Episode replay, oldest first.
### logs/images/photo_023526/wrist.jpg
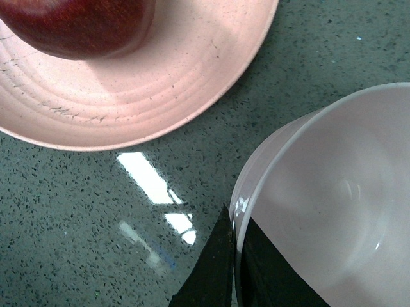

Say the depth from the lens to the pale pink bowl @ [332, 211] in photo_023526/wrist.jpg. 14.8cm
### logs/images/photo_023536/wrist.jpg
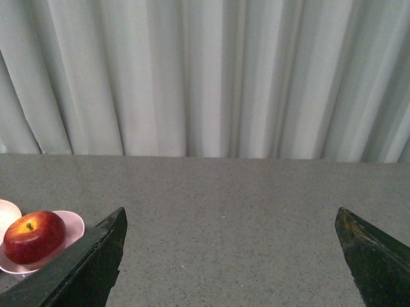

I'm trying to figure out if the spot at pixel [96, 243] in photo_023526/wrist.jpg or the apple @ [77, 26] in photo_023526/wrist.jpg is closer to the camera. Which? the apple @ [77, 26] in photo_023526/wrist.jpg
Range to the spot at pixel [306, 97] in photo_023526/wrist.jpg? 16.8cm
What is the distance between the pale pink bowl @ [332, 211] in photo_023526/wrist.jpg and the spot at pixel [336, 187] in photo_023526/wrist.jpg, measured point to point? 1.4cm
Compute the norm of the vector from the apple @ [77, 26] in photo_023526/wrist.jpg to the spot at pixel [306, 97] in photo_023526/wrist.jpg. 13.7cm
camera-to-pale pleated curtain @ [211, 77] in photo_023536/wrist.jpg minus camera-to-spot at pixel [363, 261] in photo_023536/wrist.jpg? 51.7cm
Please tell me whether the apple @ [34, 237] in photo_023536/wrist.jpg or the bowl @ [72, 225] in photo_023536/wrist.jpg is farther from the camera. the bowl
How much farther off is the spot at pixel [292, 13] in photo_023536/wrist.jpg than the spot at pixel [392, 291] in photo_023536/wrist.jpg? 47.5cm
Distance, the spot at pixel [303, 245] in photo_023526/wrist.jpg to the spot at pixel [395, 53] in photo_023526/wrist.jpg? 13.8cm
